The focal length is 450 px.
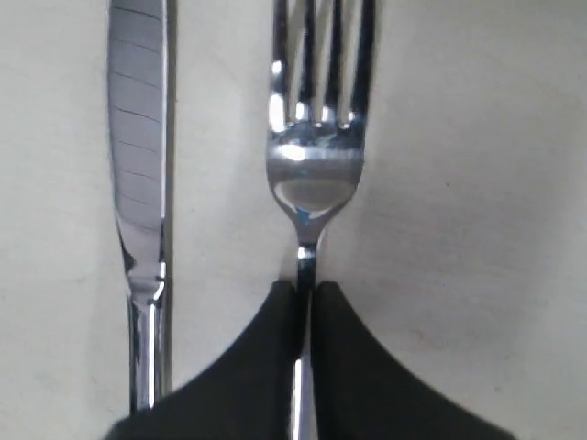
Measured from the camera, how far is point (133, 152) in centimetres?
12.4

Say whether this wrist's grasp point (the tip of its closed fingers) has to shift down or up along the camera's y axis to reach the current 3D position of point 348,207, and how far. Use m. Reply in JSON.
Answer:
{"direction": "up", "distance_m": 0.032}

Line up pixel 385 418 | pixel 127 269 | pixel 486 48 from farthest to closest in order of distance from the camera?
pixel 127 269
pixel 486 48
pixel 385 418

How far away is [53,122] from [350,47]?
0.273 feet

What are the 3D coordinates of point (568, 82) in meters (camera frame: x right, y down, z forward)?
(0.065, -0.028, 0.108)

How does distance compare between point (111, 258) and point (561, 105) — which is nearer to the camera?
point (561, 105)

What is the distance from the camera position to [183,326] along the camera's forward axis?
0.133 meters

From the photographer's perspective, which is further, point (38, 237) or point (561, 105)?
point (38, 237)

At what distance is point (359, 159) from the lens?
0.110 meters

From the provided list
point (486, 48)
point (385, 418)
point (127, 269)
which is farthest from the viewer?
point (127, 269)

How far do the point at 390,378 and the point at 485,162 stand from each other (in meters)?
0.064

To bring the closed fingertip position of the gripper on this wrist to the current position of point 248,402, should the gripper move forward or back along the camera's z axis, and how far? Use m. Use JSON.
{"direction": "back", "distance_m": 0.057}

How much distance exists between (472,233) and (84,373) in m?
0.121

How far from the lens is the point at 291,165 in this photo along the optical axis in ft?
0.359

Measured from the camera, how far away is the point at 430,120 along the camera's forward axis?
0.113 m

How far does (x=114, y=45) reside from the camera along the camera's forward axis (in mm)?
119

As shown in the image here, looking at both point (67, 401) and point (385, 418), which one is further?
point (67, 401)

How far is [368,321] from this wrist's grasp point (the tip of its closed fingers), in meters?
0.020

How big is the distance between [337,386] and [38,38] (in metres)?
0.116

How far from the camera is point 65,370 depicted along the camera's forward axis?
140 mm

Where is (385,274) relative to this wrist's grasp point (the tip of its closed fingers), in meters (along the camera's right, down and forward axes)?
(0.024, -0.014, 0.002)

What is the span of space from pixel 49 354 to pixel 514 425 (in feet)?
0.449

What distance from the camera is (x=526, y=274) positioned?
0.117 metres

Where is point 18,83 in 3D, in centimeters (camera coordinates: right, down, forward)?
(-7.5, -3.3, 12.5)

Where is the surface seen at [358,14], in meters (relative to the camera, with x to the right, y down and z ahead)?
(0.015, -0.044, 0.107)

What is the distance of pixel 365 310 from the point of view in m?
0.125
